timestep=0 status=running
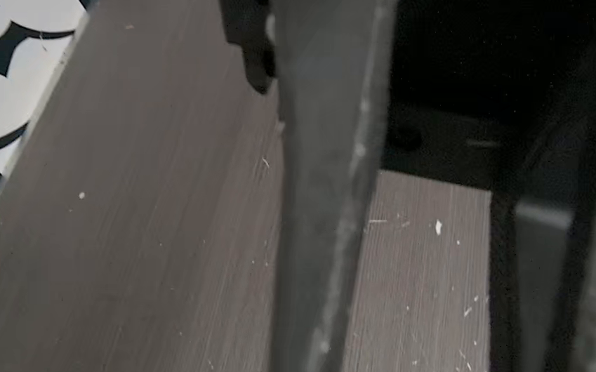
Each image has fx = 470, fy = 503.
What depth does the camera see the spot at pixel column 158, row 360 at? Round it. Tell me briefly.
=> Its depth is about 17 inches.
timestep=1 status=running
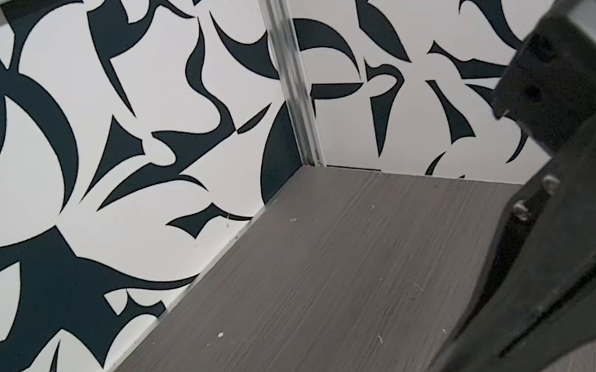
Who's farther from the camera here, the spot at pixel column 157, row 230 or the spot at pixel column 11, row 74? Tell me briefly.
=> That would be the spot at pixel column 157, row 230.
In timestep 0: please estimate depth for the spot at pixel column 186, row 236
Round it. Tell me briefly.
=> Roughly 19 inches.
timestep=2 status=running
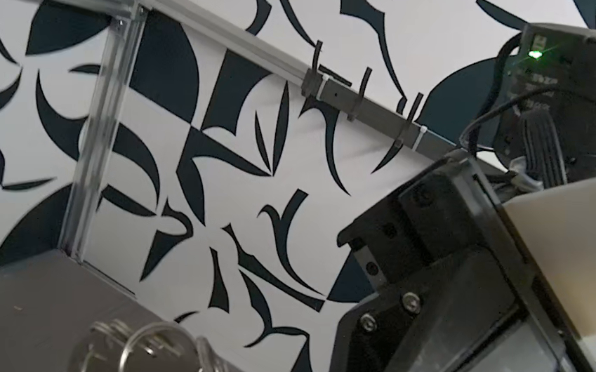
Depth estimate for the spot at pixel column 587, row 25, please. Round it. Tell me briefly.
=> I'd say 24 inches.
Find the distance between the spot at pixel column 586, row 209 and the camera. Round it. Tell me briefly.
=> Close to 5 inches.
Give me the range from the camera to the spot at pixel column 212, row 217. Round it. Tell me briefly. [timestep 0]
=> Depth: 19 inches.
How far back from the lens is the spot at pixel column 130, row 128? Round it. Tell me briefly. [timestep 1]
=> Around 26 inches.
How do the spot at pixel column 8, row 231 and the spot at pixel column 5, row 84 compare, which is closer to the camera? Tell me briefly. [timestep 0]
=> Pretty sure it's the spot at pixel column 8, row 231.
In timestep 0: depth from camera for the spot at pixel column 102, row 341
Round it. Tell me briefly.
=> Close to 17 inches.
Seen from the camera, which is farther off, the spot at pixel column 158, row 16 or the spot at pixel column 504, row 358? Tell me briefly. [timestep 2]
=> It's the spot at pixel column 158, row 16.
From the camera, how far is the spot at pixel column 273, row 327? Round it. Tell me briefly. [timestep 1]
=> 23 inches, roughly.
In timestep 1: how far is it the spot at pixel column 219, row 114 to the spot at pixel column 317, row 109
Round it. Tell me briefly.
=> They're about 9 inches apart.
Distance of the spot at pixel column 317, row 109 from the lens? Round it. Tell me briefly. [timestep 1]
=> About 37 inches from the camera.
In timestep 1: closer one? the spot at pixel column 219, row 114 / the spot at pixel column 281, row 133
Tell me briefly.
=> The spot at pixel column 219, row 114 is closest.
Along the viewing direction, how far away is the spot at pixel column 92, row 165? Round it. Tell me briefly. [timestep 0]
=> Depth: 22 inches.
